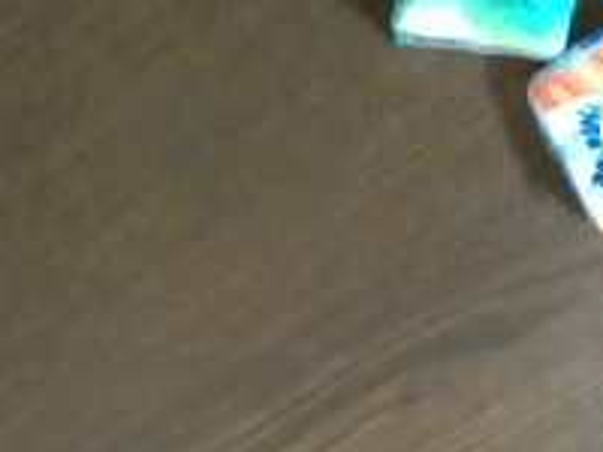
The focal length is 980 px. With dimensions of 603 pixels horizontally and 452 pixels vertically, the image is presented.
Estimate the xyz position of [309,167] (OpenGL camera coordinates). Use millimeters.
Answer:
(3, 20, -329)

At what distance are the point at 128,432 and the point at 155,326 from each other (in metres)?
0.039

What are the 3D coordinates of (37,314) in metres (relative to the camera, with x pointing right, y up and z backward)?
(-0.091, -0.031, -0.344)

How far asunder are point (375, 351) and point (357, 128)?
0.249 ft

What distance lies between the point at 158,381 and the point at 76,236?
0.188ft

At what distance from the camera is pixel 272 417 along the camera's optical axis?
0.339 m

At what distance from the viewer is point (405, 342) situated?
0.332 metres

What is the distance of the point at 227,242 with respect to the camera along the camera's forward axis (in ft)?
1.098

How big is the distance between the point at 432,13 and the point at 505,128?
0.052 metres

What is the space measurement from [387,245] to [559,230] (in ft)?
0.189

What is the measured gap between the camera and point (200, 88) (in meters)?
0.331

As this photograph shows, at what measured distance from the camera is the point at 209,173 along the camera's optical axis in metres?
0.333

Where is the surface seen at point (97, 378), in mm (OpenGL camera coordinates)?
(-70, -53, -344)

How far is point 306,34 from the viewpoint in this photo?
325 millimetres

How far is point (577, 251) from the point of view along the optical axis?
1.059 ft

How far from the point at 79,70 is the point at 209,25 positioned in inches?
1.84

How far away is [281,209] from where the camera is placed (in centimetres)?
33.2

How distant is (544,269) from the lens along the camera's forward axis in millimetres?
325
